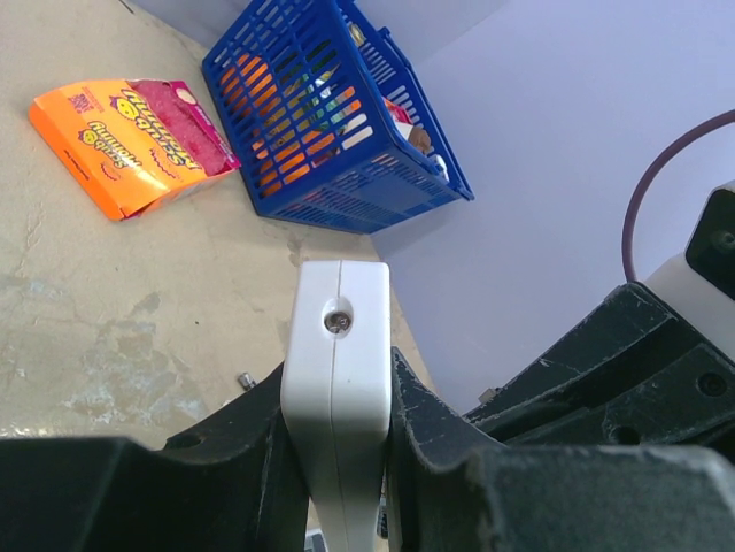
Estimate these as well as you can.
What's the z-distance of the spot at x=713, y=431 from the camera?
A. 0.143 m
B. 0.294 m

A.

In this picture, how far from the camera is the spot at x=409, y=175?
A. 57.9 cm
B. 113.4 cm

A.

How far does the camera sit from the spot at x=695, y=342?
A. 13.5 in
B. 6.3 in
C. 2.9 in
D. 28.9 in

B.

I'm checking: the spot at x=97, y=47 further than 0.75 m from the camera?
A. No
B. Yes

A.

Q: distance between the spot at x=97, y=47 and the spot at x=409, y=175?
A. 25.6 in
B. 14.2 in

B.

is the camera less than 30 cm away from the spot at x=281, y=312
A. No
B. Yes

A.

